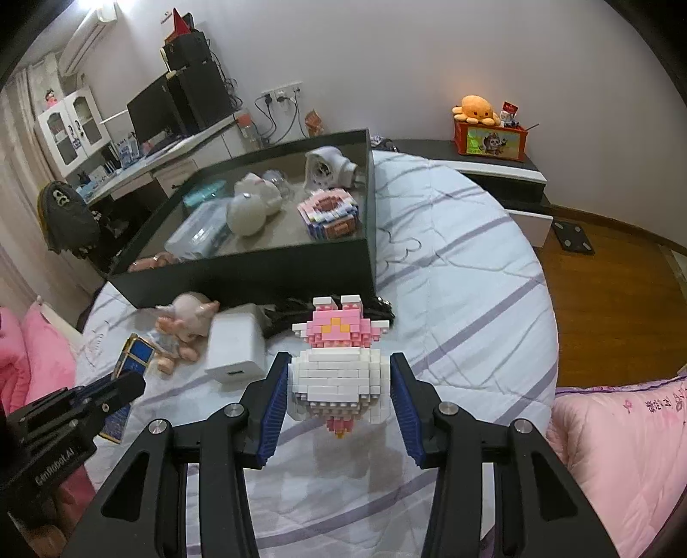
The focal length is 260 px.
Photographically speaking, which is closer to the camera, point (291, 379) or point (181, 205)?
point (291, 379)

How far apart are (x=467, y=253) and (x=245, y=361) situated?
0.612 ft

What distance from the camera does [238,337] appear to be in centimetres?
17.1

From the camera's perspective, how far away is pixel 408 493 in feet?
0.342

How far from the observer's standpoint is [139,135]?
1177mm

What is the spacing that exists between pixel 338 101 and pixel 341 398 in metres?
1.430

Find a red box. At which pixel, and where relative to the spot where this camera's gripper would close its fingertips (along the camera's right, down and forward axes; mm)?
(490, 140), offset (655, -706, 740)

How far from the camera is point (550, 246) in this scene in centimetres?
105.1

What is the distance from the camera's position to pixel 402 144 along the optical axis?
112.2 cm

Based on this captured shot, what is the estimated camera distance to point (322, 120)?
47.01 inches

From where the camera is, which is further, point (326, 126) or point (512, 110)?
point (326, 126)

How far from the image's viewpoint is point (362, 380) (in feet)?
0.308

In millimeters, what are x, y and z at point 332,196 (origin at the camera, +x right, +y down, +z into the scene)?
(-6, -94, 243)

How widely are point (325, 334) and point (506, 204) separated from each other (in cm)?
113.6

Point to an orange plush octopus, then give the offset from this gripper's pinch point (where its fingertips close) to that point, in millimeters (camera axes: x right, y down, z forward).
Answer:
(477, 107), offset (574, -812, 657)

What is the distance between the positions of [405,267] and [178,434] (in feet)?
0.607

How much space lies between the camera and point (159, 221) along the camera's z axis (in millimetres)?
289

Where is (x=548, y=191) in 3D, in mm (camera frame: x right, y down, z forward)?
(1232, -606, 1110)

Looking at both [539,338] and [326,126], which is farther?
[326,126]
